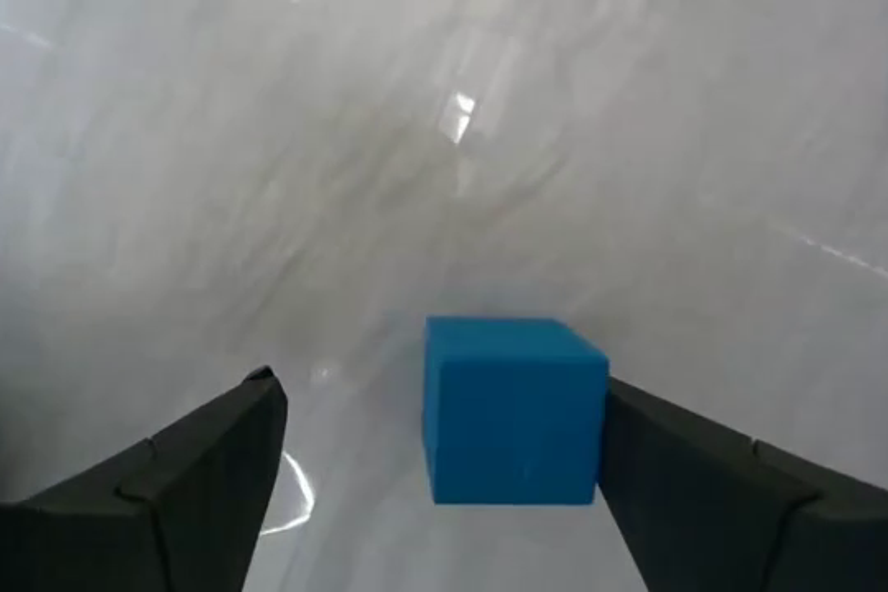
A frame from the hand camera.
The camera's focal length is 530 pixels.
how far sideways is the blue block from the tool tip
1.2 cm right
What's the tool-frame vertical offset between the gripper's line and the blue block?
1.4 cm up
